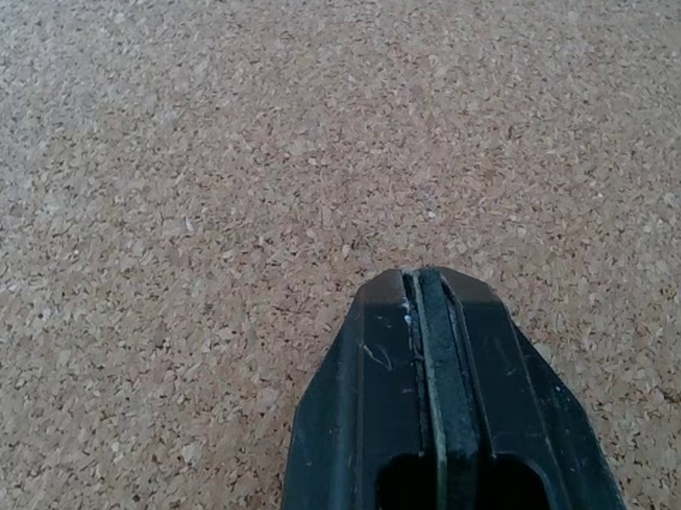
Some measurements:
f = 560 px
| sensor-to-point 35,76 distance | 0.15 m |
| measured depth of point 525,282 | 0.11 m |
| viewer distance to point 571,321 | 0.11 m |
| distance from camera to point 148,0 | 0.16 m |
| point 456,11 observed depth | 0.15 m |
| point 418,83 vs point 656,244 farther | point 418,83 |
